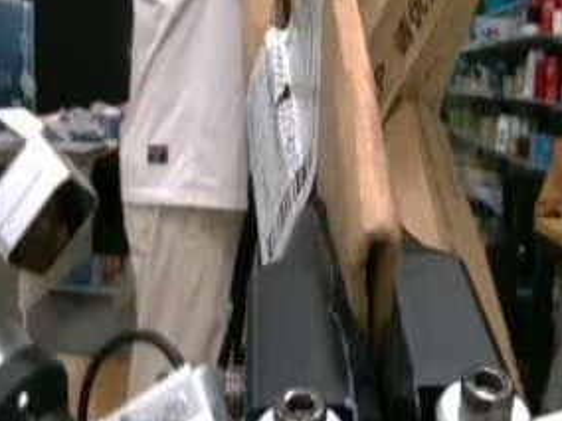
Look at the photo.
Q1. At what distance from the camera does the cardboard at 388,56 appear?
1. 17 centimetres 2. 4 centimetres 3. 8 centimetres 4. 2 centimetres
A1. 1

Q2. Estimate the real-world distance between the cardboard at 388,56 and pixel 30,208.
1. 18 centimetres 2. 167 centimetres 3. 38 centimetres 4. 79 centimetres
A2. 1

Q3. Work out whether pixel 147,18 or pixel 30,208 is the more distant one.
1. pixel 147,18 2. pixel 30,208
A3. 1

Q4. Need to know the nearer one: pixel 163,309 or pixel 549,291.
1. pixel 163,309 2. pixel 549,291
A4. 1

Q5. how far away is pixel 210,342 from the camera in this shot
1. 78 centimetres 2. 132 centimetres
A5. 2

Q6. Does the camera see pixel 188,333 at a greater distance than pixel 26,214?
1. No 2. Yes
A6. 2

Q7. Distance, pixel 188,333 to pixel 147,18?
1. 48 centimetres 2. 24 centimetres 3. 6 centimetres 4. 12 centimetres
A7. 1

